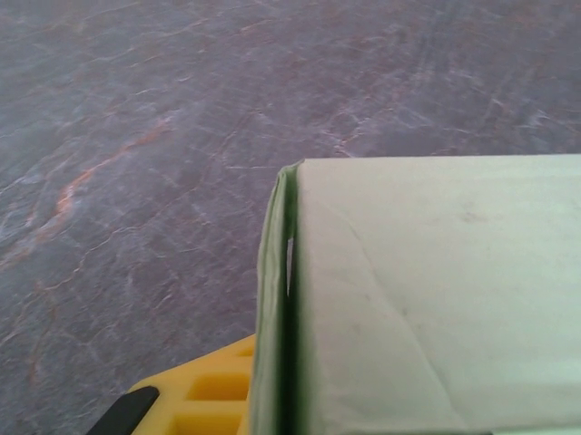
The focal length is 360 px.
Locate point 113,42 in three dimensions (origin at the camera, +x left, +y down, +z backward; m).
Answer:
(0.140, -0.144, -0.289)

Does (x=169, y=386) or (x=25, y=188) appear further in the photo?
(x=25, y=188)

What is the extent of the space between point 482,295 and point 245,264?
0.393 ft

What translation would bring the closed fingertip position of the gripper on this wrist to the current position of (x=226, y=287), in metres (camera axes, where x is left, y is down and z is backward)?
(0.028, -0.004, -0.066)

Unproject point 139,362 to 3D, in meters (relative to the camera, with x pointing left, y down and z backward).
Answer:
(0.057, 0.056, -0.138)

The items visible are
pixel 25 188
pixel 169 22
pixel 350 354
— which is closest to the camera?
pixel 350 354

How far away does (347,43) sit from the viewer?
31.1cm

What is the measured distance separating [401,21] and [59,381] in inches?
15.27

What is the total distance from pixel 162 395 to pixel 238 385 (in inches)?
0.61

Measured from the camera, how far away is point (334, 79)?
0.273 metres

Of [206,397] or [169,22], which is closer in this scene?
[206,397]

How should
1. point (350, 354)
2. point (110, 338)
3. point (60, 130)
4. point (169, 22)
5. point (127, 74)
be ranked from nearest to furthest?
point (350, 354), point (110, 338), point (60, 130), point (127, 74), point (169, 22)

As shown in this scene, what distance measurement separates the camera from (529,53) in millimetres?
320

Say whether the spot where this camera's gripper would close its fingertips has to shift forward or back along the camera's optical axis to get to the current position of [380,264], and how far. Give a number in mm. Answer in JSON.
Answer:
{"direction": "back", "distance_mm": 29}

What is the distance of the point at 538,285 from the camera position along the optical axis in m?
0.061

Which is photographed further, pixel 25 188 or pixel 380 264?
pixel 25 188

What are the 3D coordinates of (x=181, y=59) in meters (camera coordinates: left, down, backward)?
(0.082, -0.125, -0.278)

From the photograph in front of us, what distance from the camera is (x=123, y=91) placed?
247 millimetres

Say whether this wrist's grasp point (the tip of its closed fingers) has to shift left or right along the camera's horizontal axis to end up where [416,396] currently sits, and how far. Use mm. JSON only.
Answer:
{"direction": "right", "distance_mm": 17}

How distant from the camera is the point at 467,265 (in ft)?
0.211

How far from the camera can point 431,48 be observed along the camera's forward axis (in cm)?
31.5

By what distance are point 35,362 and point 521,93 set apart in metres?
0.349

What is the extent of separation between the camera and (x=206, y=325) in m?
0.148

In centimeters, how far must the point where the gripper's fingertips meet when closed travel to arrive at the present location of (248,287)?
6.9

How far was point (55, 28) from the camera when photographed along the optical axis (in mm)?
297

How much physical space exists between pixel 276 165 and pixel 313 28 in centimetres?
18.7
